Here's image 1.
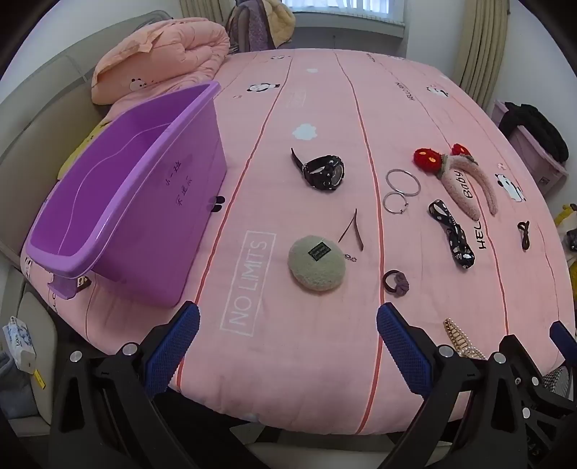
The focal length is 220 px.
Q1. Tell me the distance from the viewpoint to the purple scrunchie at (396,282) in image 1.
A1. 0.277 metres

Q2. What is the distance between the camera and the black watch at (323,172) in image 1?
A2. 0.347 metres

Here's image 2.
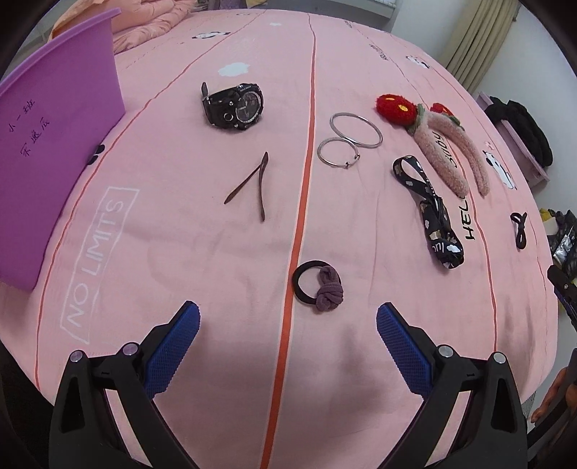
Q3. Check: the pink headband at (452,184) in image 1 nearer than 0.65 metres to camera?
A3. Yes

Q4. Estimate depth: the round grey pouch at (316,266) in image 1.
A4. 0.263 metres

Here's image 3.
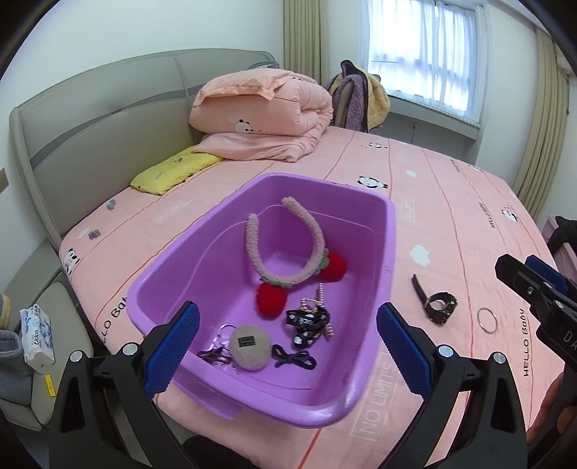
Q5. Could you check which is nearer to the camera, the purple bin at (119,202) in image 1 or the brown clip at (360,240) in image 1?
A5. The purple bin

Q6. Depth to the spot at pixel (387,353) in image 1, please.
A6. 0.230 metres

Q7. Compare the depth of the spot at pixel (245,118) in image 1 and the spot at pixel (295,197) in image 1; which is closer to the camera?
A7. The spot at pixel (295,197) in image 1

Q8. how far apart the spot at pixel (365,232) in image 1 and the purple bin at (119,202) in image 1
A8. 0.316 metres

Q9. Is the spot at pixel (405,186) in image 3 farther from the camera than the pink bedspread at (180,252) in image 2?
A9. Yes

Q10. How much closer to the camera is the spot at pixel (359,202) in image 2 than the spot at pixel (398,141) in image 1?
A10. 0.245 metres

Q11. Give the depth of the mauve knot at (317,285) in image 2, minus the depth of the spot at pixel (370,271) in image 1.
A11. -0.129 metres

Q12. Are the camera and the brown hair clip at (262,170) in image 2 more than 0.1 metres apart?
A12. Yes

